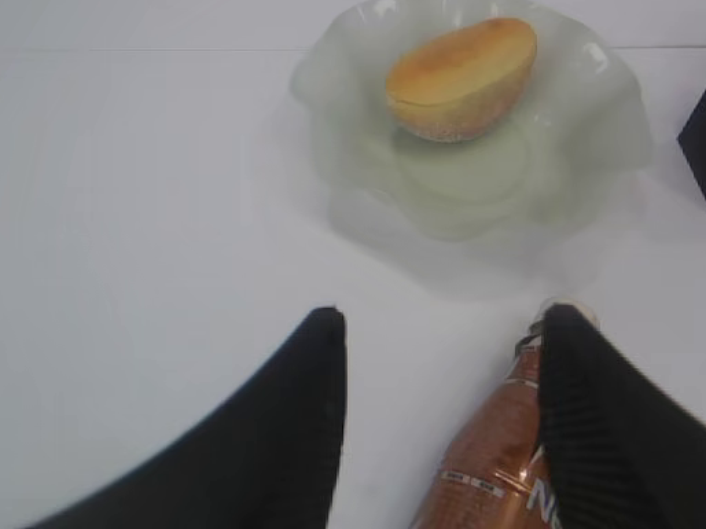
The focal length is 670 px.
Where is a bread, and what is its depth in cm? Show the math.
Location: (452, 88)
Opposite edges: (444, 34), (491, 127)
Size in the image = √((491 − 444)² + (127 − 34)²) = 104 px
True size ≈ 6.6 cm
Depth = focal length × true size / size in the image = 670 × 6.6 / 104 = 42.5 cm
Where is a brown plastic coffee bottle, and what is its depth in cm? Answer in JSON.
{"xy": [492, 477], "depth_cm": 26.7}
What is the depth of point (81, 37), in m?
0.487
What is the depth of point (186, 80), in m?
0.470
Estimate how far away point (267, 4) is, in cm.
53.1
